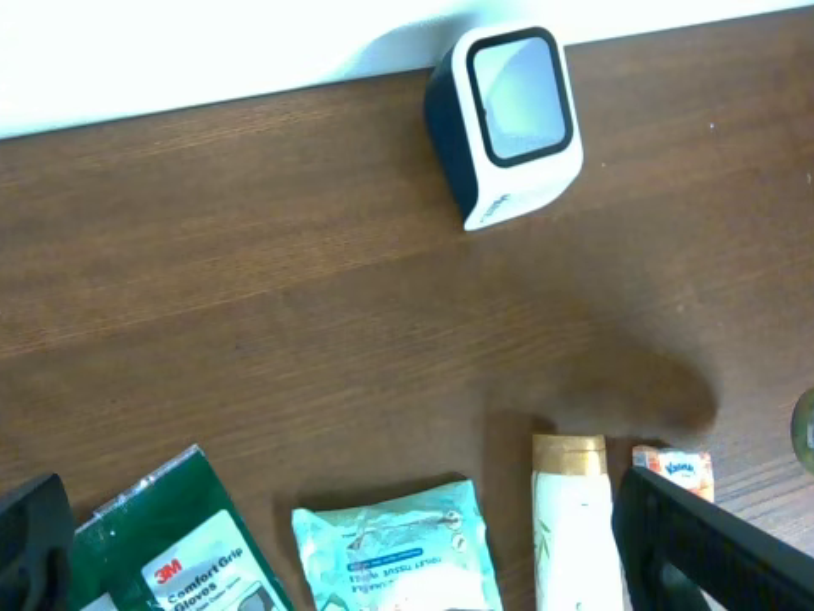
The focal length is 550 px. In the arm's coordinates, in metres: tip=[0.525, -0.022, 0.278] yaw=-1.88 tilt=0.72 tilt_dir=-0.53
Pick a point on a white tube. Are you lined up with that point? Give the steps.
White tube: pixel (575, 557)
Spot straight below the gripper: (264, 456)
Error right in the picture ≈ 0.200 m
Error up in the picture ≈ -0.063 m
Picture right, in the arm's axes = (cos(yaw), sin(yaw)) = (cos(-1.88), sin(-1.88)) = (-0.304, -0.953)
Picture up, in the arm's axes = (-sin(yaw), cos(yaw)) = (0.953, -0.304)
Move = error right · picture right + error up · picture up = 0.200 · (-0.304, -0.953) + (-0.063) · (0.953, -0.304) = (-0.121, -0.171) m
Target = tip + move = (0.525, -0.022) + (-0.121, -0.171) = (0.404, -0.193) m
Distance to move = √((-0.121)² + (-0.171)²) = 0.209 m
Lined up (within 0.02 m)? 0.209 ≥ 0.02, so no
